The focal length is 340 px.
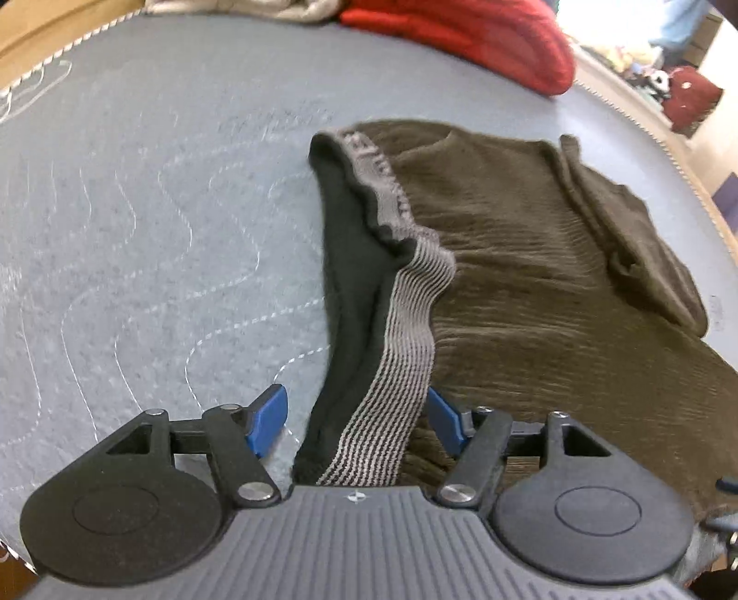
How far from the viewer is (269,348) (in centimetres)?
20.4

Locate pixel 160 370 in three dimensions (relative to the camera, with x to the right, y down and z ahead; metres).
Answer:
(-0.119, 0.038, 0.179)

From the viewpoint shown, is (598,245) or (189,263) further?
(598,245)

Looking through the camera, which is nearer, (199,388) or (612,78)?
(199,388)

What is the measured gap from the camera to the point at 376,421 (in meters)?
0.161

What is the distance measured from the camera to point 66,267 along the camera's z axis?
0.193 meters

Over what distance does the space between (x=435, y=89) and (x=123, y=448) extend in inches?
24.15

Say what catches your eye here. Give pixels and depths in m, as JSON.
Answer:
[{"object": "firmer striped waistband", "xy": [401, 333], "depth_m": 0.187}, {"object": "pants", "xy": [530, 286], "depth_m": 0.251}, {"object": "mattress", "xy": [138, 207], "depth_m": 0.235}]

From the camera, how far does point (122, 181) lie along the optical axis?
0.809 feet

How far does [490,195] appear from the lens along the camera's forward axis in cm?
31.3

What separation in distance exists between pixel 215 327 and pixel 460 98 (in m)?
0.537

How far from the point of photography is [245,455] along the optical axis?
0.074 m

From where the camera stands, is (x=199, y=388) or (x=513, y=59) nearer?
(x=199, y=388)

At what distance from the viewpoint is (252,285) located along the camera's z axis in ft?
0.732

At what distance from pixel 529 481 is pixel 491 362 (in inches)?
6.21

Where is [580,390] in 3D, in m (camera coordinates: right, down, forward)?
(0.173, 0.064, 0.224)

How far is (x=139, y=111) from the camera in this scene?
0.309m

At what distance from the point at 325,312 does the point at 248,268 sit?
63mm
